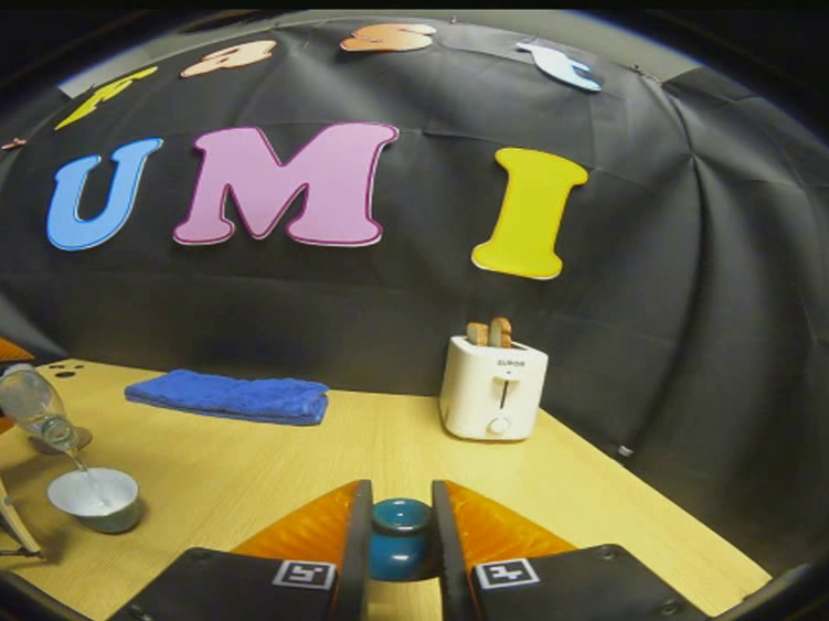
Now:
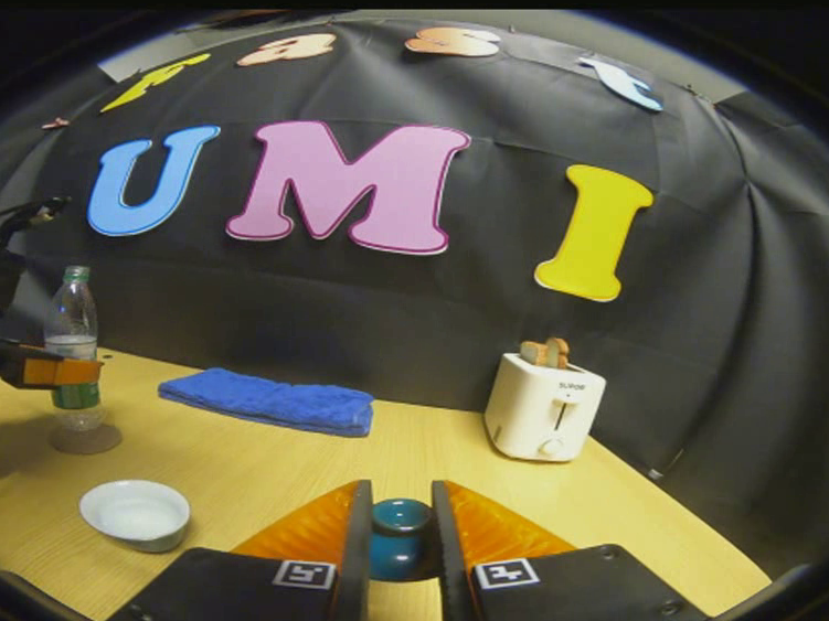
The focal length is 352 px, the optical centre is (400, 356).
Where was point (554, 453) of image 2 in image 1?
[503, 432]
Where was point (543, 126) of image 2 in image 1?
[473, 113]
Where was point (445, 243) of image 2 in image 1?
[379, 233]
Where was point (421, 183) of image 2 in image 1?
[351, 178]
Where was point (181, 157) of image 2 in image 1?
[128, 170]
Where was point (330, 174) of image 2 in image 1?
[265, 177]
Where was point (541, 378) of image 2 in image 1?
[480, 358]
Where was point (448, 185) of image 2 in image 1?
[378, 178]
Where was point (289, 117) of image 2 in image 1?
[226, 124]
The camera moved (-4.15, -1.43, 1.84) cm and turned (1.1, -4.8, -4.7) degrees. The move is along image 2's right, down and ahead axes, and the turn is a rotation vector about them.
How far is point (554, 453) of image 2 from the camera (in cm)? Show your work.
In image 1: (503, 432)
Lens distortion: too large to triangulate
Estimated depth ≈ 42.6 cm
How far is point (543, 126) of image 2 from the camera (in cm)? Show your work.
In image 1: (473, 113)
Lens distortion: too large to triangulate
Estimated depth ≈ 49.6 cm
